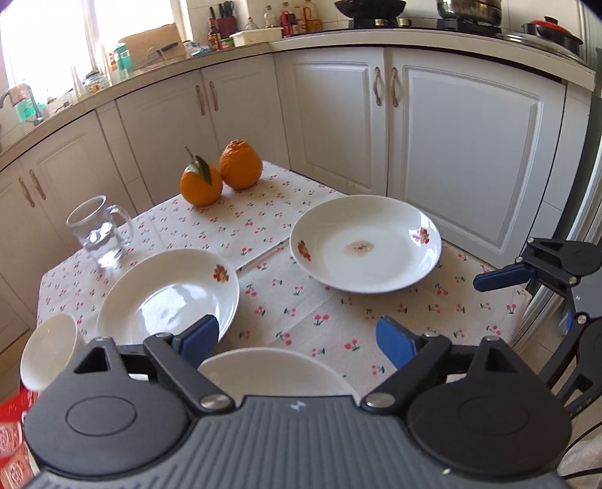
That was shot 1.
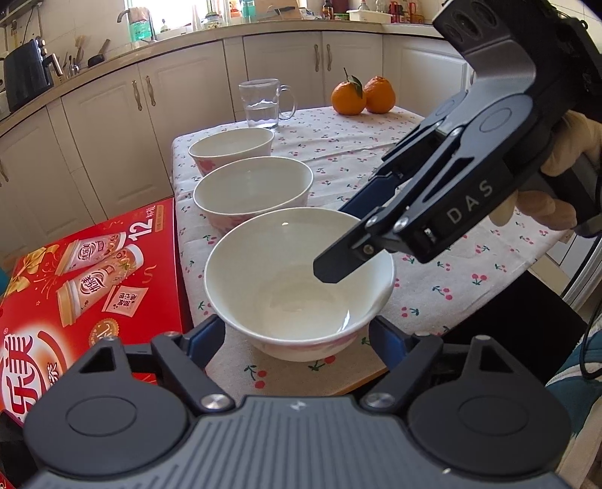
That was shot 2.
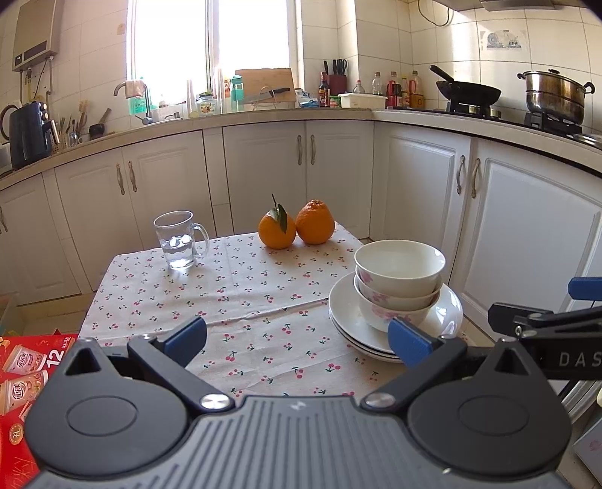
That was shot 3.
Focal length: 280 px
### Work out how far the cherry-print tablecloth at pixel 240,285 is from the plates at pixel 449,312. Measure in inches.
13.0 inches

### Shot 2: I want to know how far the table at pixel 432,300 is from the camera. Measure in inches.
7.5 inches

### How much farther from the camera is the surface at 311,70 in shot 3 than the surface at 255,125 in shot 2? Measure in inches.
39.2 inches

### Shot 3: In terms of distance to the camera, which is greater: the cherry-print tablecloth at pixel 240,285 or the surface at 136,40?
the surface at 136,40

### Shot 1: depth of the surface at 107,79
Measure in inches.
38.1 inches

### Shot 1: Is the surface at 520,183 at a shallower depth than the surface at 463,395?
no

